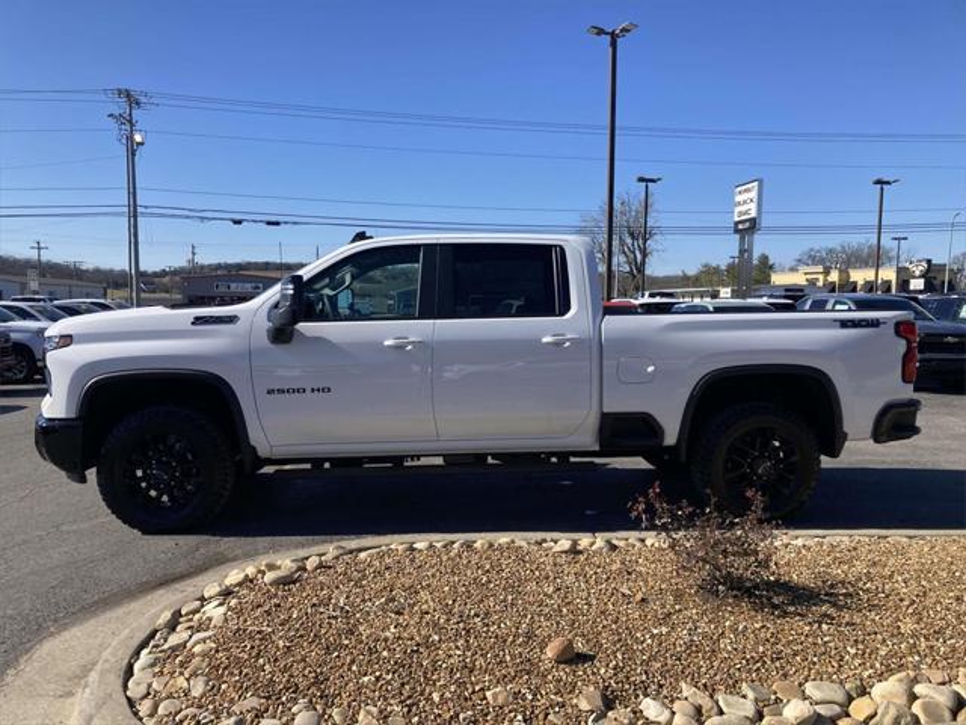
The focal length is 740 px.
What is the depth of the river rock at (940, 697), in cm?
285.9
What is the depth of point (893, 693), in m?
2.88
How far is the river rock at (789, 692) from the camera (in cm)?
289.1
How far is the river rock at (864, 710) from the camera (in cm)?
281.8
